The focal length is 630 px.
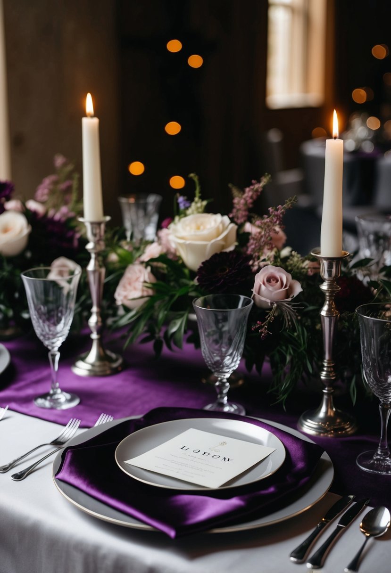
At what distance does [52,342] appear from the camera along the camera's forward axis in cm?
112

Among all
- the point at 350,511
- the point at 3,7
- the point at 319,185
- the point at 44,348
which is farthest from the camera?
the point at 319,185

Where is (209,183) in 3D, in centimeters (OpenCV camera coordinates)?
(11, -84, 512)

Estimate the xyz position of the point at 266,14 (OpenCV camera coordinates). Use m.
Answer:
(0.65, -2.48, 5.78)

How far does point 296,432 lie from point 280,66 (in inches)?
256

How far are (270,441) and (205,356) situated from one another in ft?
0.61

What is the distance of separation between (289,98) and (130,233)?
6.07m

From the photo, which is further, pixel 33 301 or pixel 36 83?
pixel 36 83

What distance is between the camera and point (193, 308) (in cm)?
120

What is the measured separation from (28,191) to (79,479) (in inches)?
108

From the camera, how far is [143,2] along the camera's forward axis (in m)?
4.07

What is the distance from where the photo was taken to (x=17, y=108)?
3.18 m

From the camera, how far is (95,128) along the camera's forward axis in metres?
1.21

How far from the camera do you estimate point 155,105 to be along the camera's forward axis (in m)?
4.37

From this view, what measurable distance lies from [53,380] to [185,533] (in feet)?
1.64

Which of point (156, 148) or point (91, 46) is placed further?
point (156, 148)

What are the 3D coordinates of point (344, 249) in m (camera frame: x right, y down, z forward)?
(0.40, -0.10, 1.70)

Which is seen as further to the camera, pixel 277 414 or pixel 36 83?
pixel 36 83

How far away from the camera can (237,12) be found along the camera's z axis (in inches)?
202

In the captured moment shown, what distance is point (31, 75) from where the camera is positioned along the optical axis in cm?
323

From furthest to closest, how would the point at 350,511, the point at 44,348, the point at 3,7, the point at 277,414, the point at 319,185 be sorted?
the point at 319,185 > the point at 3,7 > the point at 44,348 > the point at 277,414 > the point at 350,511

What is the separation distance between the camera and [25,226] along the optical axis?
4.58 feet

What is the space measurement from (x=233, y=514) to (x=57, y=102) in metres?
3.13
